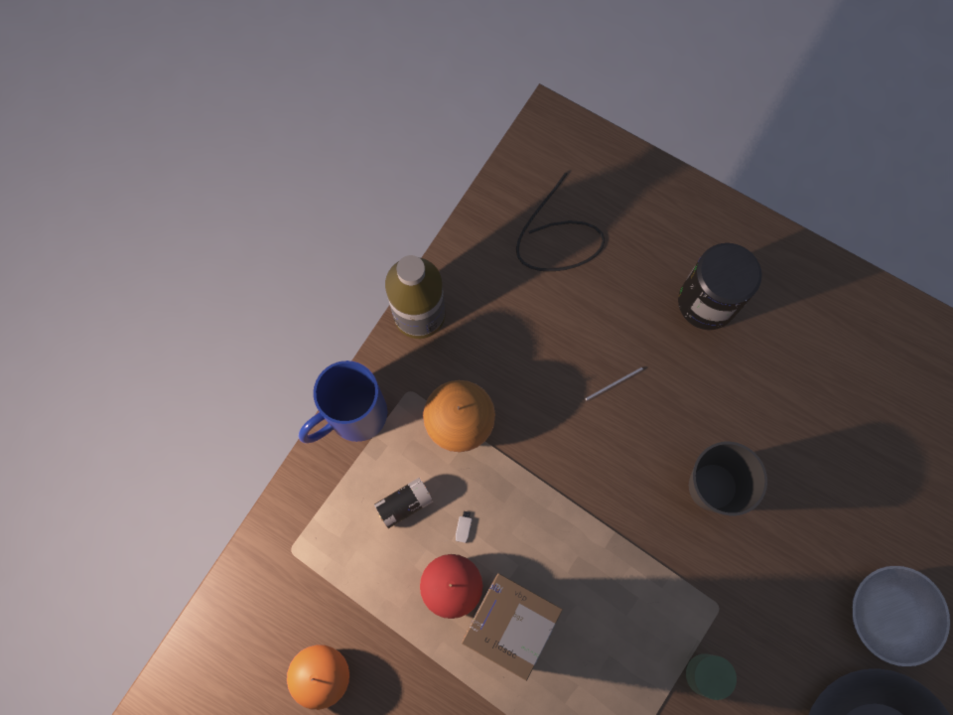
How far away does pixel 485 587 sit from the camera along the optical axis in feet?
3.47

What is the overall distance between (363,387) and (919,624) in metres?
0.70

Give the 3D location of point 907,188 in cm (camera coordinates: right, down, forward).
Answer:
(87.0, -34.1, 185.1)

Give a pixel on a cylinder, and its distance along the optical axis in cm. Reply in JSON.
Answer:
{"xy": [711, 676], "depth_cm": 99.3}

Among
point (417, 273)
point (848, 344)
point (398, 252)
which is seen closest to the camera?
point (417, 273)

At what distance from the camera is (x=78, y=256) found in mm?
1812

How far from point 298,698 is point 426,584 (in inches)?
7.08

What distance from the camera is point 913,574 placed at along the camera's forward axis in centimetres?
104.2

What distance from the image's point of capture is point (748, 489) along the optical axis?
1.05 m

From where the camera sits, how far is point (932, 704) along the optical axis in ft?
3.32

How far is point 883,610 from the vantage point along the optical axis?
3.442 ft

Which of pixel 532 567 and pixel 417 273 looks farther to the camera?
pixel 532 567

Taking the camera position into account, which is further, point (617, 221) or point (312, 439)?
point (617, 221)

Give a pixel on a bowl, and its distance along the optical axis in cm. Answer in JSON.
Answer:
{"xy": [900, 616], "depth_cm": 104.7}

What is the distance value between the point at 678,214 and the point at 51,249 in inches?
50.05

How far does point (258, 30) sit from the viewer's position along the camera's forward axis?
1947mm

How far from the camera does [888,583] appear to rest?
1055 mm

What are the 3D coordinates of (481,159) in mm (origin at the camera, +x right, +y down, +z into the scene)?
(11, -403, 1868)

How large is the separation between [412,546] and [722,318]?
0.45 m
